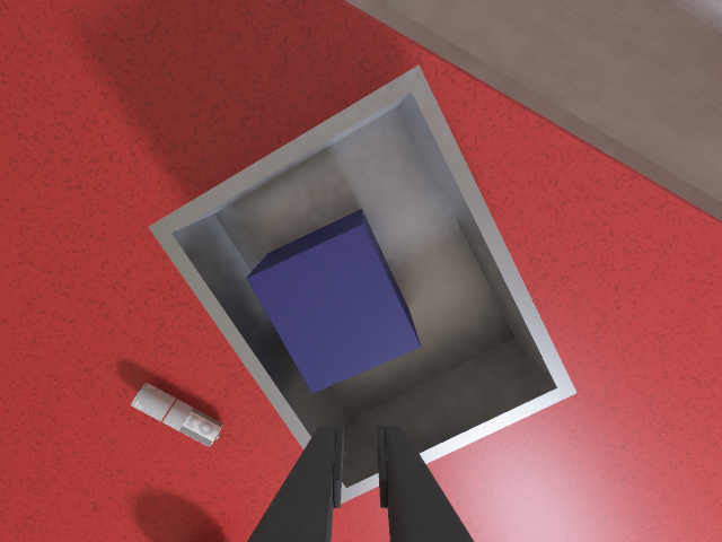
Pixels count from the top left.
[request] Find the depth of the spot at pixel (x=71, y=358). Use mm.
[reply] 250 mm.
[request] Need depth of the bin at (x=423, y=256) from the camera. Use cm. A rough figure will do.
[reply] 23 cm.
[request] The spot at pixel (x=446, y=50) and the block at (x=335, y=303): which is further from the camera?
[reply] The spot at pixel (x=446, y=50).
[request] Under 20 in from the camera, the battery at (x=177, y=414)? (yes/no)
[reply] Yes.
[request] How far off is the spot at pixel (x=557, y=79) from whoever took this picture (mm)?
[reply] 691 mm.
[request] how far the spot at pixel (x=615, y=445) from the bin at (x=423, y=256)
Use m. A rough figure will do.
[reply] 0.17 m.
